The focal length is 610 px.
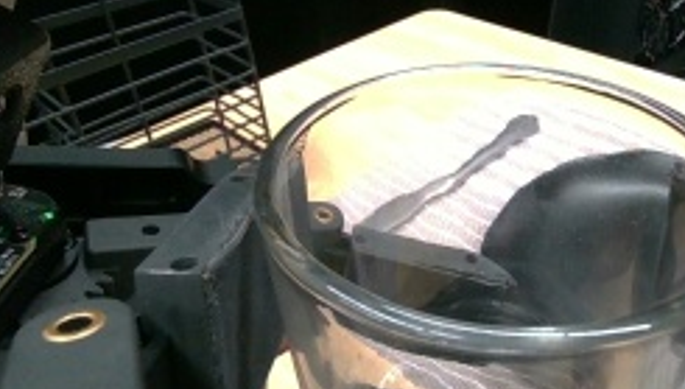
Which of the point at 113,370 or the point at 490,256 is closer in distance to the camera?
the point at 113,370

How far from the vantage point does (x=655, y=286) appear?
9.3 cm

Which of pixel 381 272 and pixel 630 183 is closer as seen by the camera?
pixel 630 183

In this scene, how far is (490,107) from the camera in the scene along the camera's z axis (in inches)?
4.57

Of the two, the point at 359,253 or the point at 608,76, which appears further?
the point at 608,76

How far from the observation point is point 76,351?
6.5 cm

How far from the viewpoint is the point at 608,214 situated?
105 mm

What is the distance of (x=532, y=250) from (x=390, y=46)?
50.9 centimetres

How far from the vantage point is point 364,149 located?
0.111 m

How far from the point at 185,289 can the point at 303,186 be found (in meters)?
0.029

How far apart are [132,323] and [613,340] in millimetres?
51

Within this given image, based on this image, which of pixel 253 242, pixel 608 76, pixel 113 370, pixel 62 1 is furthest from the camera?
pixel 62 1

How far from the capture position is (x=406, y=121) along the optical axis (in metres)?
0.115

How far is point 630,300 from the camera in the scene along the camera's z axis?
0.335ft

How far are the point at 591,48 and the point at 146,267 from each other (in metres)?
1.654

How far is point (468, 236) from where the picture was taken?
126 mm

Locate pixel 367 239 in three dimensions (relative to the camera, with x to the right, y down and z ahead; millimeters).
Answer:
(5, 9, 119)

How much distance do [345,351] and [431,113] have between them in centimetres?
6.0

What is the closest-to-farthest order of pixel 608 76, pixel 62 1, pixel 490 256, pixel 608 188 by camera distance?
1. pixel 608 188
2. pixel 490 256
3. pixel 608 76
4. pixel 62 1

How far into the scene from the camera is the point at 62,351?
0.215 ft

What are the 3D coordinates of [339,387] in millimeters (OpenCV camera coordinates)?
(0, 23, 73)

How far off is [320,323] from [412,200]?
5.8cm

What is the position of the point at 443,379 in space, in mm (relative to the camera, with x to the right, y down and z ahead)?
(11, 19, 63)
